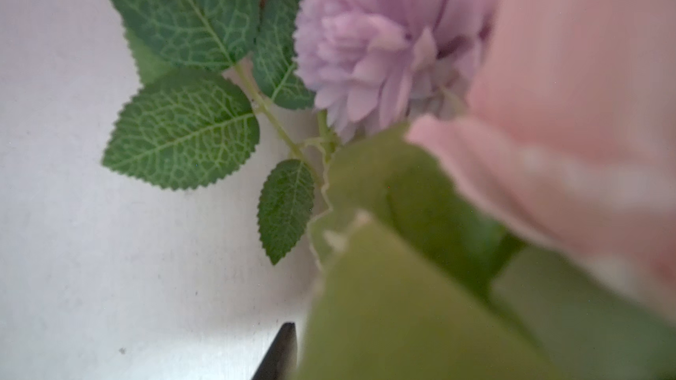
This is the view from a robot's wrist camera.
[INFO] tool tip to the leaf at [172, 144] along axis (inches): 1.0
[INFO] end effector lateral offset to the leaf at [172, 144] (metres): left by 0.057
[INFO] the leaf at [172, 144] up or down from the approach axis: up
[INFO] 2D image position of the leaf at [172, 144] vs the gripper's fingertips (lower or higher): higher
